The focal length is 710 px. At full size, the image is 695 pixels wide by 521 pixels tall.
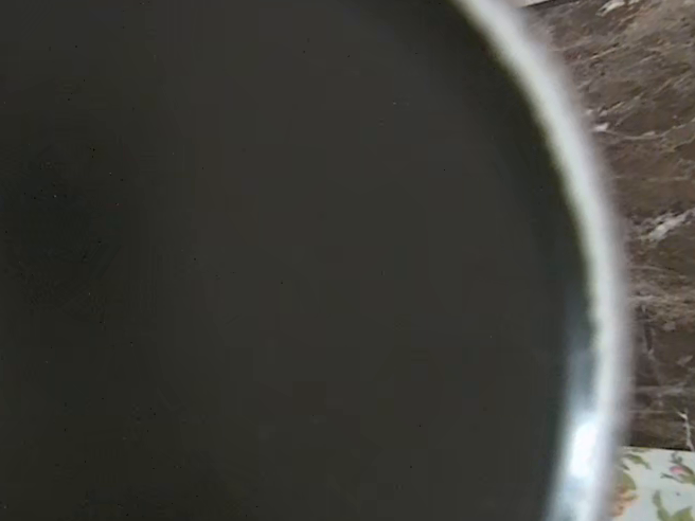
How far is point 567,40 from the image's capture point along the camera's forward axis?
0.590 metres

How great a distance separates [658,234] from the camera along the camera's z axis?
444mm

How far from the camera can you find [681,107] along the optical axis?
491 mm

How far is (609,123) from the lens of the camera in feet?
1.689

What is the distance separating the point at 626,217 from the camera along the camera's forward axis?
0.462 meters

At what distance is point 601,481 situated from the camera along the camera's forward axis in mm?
69
